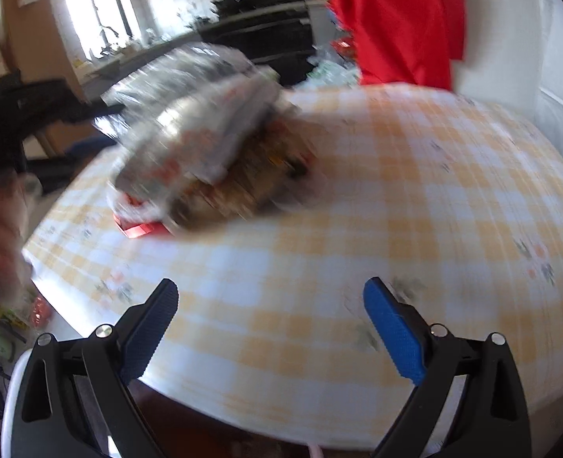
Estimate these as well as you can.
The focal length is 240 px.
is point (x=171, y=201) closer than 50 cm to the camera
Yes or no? yes
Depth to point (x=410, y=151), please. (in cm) 28.1 cm
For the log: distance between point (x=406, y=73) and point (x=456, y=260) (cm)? 45.5 cm
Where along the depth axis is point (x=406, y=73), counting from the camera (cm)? 40.3 cm
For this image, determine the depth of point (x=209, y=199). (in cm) 22.5 cm
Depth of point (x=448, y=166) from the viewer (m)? 0.250 m
